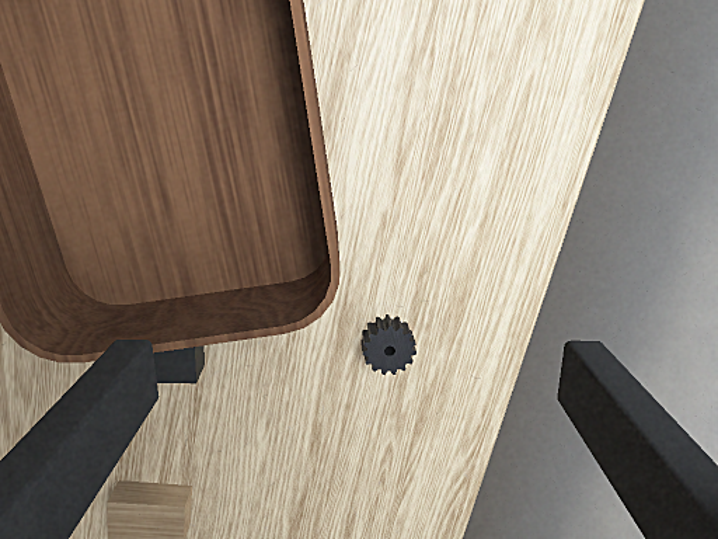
[request] how far away is pixel (337, 397) from the camera in this shot
(Unit: m)
[reply] 0.414 m.
[request] What is the Euclidean distance between the bin at pixel (160, 174) and the gear at pixel (387, 344) in m?
[reply] 0.188 m.
[request] Say how far the block at pixel (180, 365) is from pixel (542, 392). (Unit: m)
[reply] 0.349 m.
[request] distance pixel (307, 426) and pixel (570, 232)
(Unit: m)
[reply] 0.317 m.
[request] What's the z-distance of the block at pixel (180, 365) from the camera in m?
[reply] 0.369 m.
[request] Is pixel (592, 108) or is pixel (570, 232) the farther one from the camera?
[reply] Pixel (570, 232).
